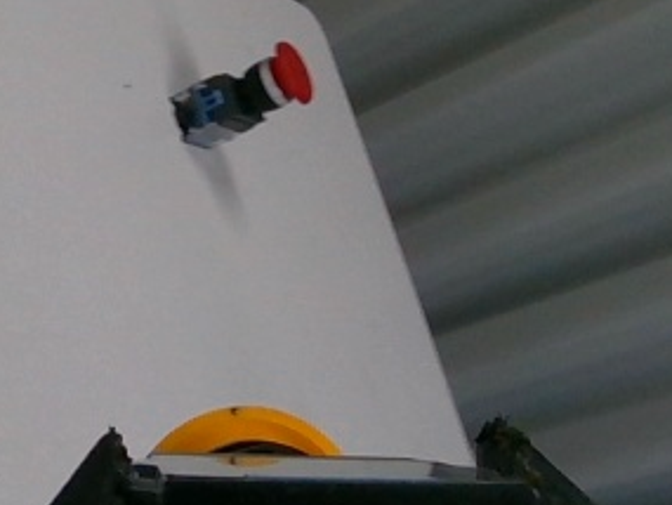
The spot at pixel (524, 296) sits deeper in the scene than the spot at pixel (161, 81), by 15.4 inches.
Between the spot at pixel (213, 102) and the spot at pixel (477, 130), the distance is 19.1 inches.
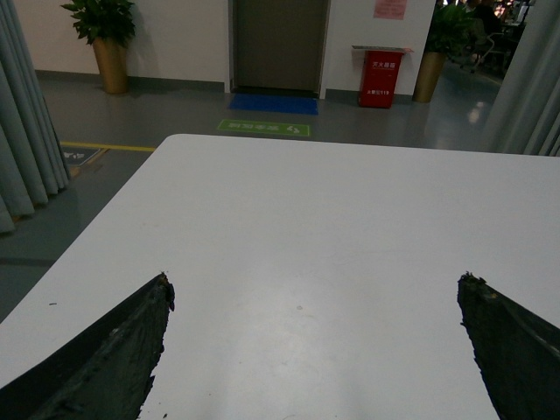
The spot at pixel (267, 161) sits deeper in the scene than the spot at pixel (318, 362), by 14.0 inches.
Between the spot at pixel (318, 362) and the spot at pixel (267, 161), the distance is 16.4 inches.
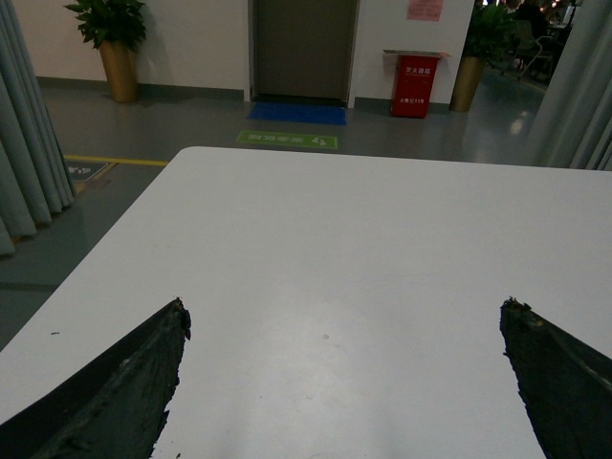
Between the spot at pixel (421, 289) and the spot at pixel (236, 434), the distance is 8.9 inches.
